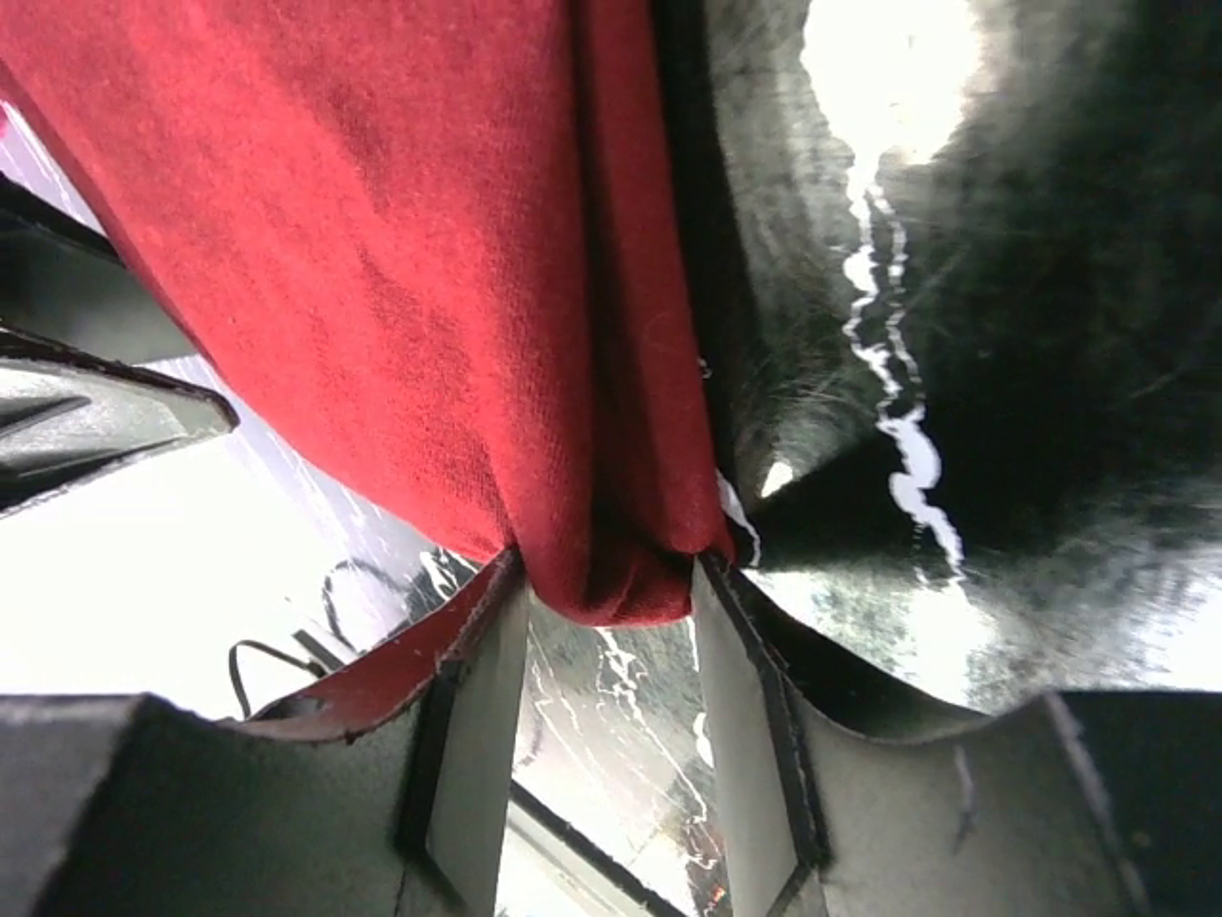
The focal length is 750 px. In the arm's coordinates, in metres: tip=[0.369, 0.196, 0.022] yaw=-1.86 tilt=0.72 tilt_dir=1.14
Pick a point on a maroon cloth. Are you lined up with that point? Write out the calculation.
Maroon cloth: at (396, 209)
Spot straight below the gripper: (609, 564)
Error right in the image ≈ -0.033 m
Error up in the image ≈ 0.068 m
Image right, in the arm's axes = (cos(yaw), sin(yaw)) = (cos(-1.86), sin(-1.86)) = (-0.285, -0.958)
Image up, in the arm's axes = (-sin(yaw), cos(yaw)) = (0.958, -0.285)
Move = error right × image right + error up × image up = -0.033 × (-0.285, -0.958) + 0.068 × (0.958, -0.285) = (0.075, 0.012) m
Target = tip + move = (0.369, 0.196) + (0.075, 0.012) = (0.444, 0.208) m
Distance to move = √(0.075² + 0.012²) = 0.076 m
Lined up (within 0.02 m)? 0.076 ≥ 0.02, so no
